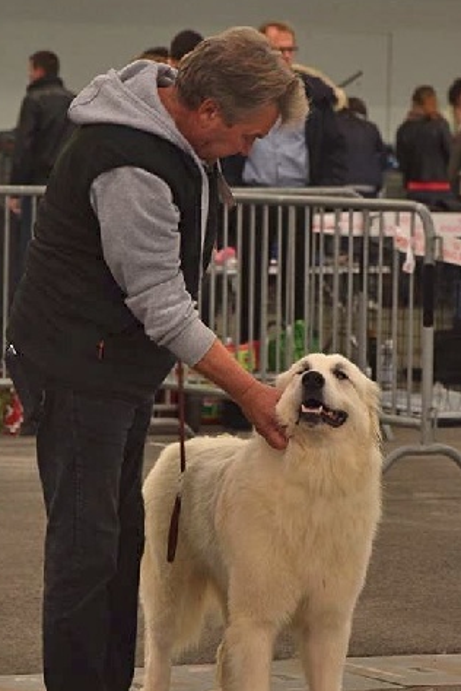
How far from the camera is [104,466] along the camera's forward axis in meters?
5.21

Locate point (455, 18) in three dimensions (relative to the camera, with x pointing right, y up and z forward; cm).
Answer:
(298, 432, 2911)

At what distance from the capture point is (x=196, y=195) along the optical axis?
17.2ft

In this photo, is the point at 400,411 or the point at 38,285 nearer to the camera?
the point at 38,285

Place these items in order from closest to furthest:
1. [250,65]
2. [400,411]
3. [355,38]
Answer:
1. [250,65]
2. [400,411]
3. [355,38]

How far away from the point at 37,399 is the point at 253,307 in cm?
733

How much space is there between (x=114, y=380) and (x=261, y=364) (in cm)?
705

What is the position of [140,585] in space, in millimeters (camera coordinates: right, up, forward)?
(-237, -630, 5772)

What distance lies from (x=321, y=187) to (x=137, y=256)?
29.7ft

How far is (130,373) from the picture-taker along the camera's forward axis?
5.23 metres

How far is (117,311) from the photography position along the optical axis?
204 inches

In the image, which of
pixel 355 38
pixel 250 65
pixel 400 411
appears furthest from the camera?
pixel 355 38

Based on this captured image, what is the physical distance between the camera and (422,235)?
39.6 feet

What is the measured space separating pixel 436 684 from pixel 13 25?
72.3 ft

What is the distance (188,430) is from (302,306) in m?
0.97

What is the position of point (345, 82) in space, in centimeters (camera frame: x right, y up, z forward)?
(149, 341, 2859)

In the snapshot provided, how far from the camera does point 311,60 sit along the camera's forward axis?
28.8 metres

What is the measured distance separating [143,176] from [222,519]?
92 centimetres

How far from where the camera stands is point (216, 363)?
516cm

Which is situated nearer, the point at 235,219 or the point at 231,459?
the point at 231,459

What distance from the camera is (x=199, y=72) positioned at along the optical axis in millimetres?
5087

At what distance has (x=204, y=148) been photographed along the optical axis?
521 cm
